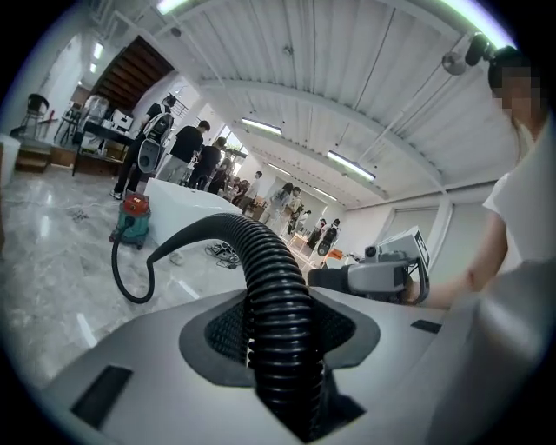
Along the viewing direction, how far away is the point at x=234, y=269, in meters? 1.59 meters
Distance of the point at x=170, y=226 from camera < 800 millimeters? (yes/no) no
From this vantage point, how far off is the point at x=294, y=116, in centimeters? 237 centimeters
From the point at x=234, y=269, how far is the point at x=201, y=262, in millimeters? 412 millimeters
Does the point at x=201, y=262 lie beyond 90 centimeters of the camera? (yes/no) yes
